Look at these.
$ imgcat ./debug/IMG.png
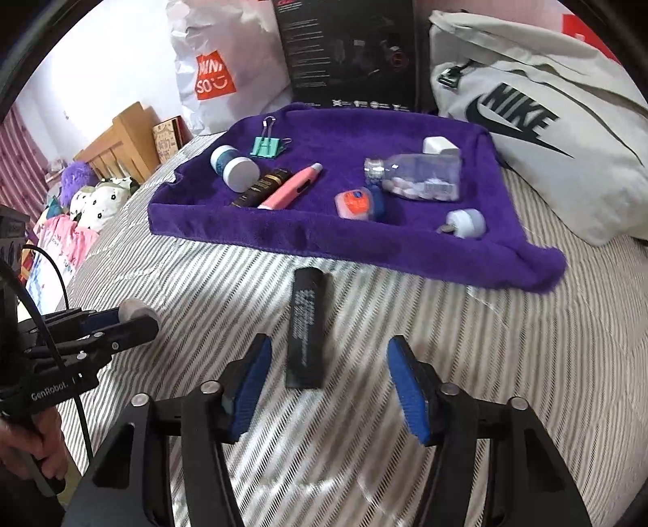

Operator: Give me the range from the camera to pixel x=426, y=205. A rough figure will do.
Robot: 192 mm
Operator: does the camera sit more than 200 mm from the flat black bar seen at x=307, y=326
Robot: nope
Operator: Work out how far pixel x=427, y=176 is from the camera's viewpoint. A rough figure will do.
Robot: 178 mm
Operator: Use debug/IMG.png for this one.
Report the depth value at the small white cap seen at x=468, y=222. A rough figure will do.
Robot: 151 mm
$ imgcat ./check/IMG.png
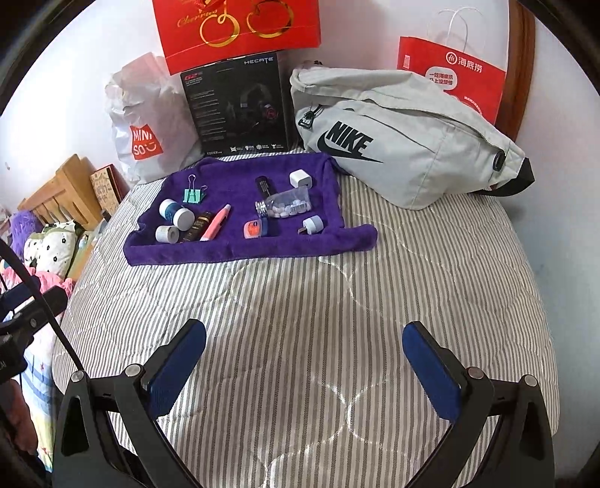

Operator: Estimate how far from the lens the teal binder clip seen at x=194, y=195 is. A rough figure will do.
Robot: 384 mm
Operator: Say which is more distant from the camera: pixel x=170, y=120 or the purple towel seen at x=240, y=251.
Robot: pixel x=170, y=120
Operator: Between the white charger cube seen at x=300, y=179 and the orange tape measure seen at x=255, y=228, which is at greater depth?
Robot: the white charger cube
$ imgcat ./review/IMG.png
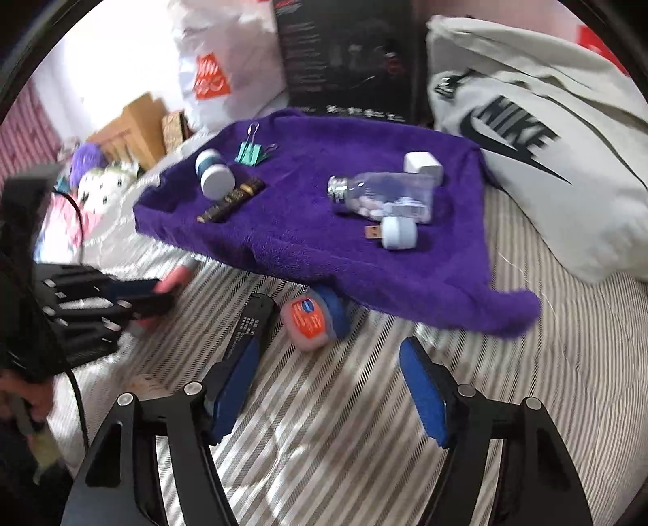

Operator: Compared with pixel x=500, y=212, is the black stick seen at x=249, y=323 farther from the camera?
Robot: nope
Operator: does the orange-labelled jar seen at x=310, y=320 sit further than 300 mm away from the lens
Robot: nope
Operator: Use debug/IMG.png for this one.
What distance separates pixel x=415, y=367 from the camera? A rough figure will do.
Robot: 87 mm
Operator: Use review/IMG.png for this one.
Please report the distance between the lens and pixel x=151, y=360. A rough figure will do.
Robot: 149 mm
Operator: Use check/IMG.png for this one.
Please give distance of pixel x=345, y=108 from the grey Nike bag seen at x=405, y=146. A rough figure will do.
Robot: 139 mm
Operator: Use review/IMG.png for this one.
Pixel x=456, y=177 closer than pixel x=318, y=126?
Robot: yep
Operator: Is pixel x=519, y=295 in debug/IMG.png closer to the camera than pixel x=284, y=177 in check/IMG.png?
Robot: yep
